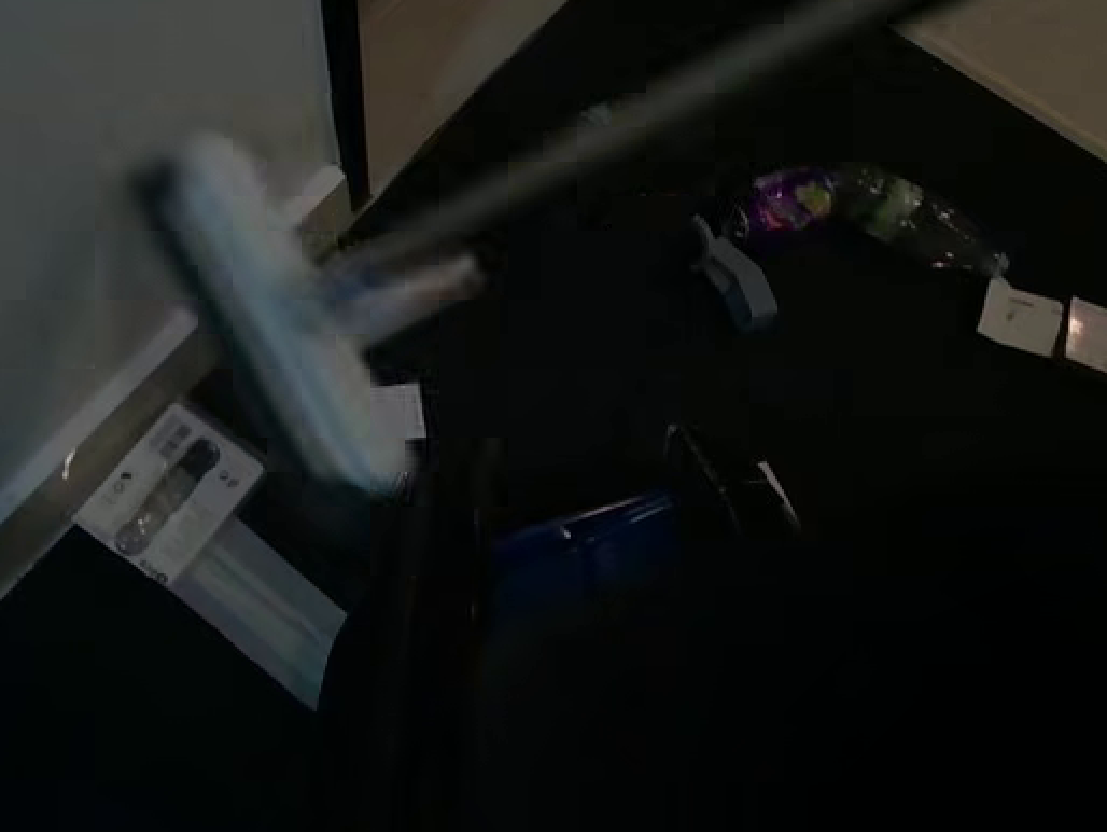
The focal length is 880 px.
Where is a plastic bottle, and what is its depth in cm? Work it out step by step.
Position in the image: (888, 205)
Endpoints: (907, 251), (934, 198)
Apparent size = sqrt((934 - 907)**2 + (251 - 198)**2) = 59 px
True size ~ 5.2 cm
Distance = focal length * true size / apparent size = 880 * 5.2 / 59 = 77.6 cm
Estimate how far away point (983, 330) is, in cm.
78.0
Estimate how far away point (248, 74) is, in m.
0.51
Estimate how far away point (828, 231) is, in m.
0.80
